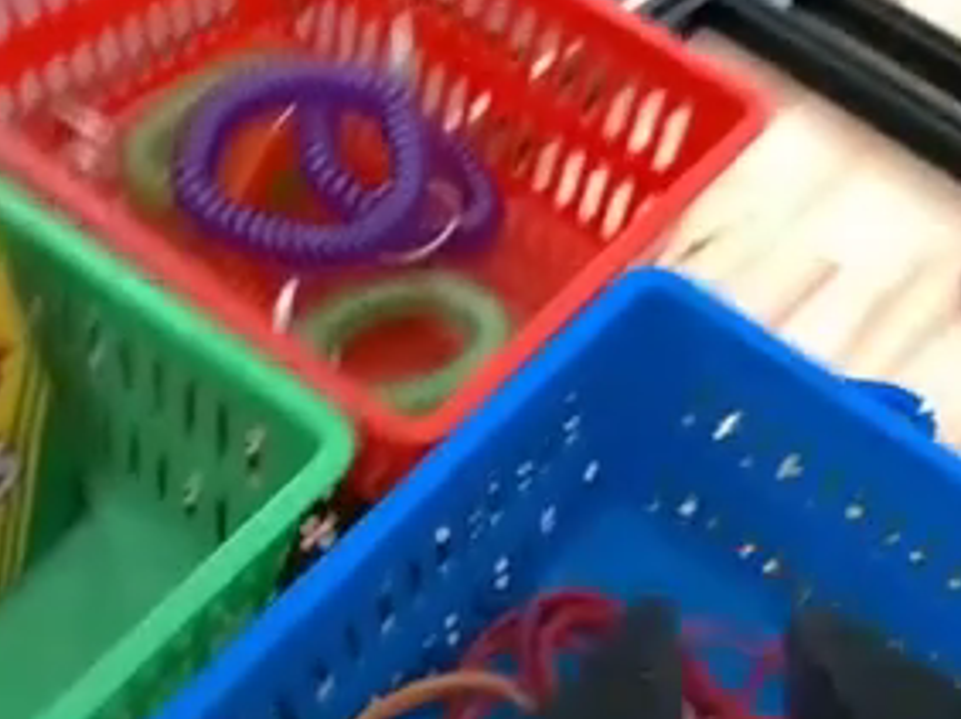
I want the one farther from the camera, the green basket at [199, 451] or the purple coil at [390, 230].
The purple coil
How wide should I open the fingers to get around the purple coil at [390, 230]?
5.1 centimetres
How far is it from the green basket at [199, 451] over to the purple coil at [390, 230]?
6.6 centimetres
